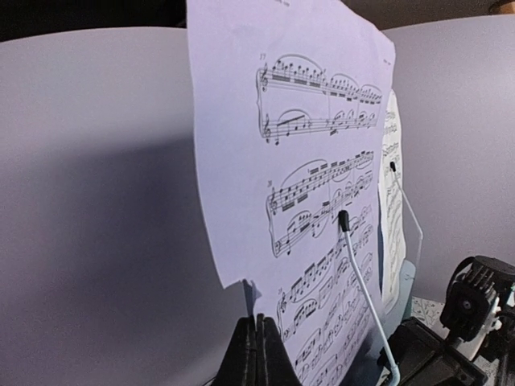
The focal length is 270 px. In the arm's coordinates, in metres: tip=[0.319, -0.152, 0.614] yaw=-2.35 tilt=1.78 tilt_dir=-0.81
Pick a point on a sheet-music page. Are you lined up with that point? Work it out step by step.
Sheet-music page: at (292, 74)
Going straight down, the gripper lands at: (255, 328)
Offset right in the picture ≈ 0.030 m
Offset up in the picture ≈ 0.035 m
Picture right, in the arm's axes = (cos(yaw), sin(yaw)) = (cos(-2.35), sin(-2.35)) = (-0.703, -0.711)
Picture up, in the arm's axes = (-sin(yaw), cos(yaw)) = (0.711, -0.703)
Move = offset right · picture right + offset up · picture up = 0.030 · (-0.703, -0.711) + 0.035 · (0.711, -0.703) = (0.004, -0.046) m
New position = tip + move = (0.319, -0.152) + (0.004, -0.046) = (0.323, -0.198) m
Length of the move = √(0.004² + (-0.046)²) = 0.046 m
Lined up (within 0.02 m)? 0.046 ≥ 0.02, so no
